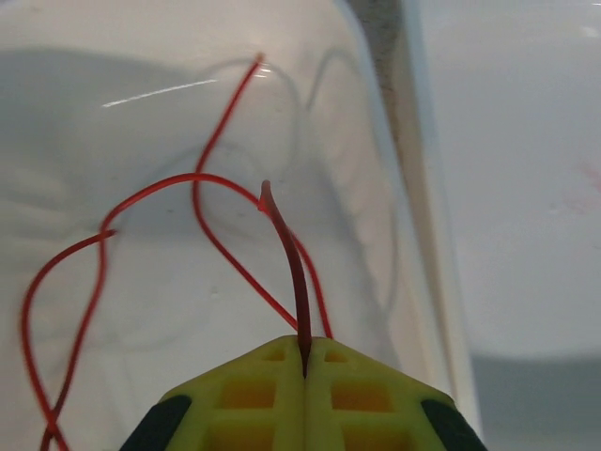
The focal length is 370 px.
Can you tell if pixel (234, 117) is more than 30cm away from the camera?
No.
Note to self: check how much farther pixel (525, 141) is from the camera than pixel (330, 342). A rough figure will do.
About 10cm.
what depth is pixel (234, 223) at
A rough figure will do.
About 18cm.
